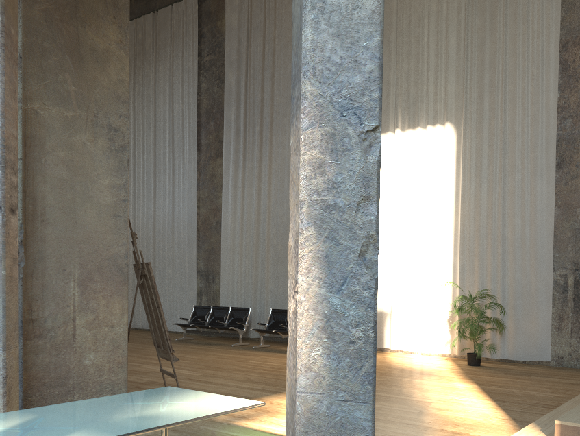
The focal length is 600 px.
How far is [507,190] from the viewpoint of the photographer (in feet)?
36.0

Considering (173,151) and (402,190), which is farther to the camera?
(173,151)

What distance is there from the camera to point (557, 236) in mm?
10488

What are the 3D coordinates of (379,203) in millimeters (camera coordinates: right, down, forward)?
(356, -53, 2451)

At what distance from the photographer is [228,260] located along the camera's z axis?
14.8m

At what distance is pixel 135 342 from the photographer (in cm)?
1329

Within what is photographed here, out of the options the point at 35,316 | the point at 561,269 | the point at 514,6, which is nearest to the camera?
the point at 35,316

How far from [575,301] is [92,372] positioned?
820cm

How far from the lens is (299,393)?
7.59ft

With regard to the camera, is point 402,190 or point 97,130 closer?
point 97,130

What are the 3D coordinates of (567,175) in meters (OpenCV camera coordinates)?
(4.72, -0.71, 10.53)

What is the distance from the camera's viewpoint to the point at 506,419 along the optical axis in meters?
5.90

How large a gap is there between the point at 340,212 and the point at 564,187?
9294mm

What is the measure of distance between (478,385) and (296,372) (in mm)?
6453

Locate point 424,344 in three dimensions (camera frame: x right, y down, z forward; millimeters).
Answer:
(2608, 2435, 11474)

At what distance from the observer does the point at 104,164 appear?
572 cm

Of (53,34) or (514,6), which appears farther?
(514,6)

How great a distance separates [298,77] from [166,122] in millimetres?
14617

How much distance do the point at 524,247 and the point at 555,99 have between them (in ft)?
8.24

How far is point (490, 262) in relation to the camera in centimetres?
1092

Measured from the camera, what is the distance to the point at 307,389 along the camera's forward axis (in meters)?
2.31

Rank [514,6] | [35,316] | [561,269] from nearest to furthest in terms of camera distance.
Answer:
[35,316]
[561,269]
[514,6]

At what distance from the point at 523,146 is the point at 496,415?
6128mm
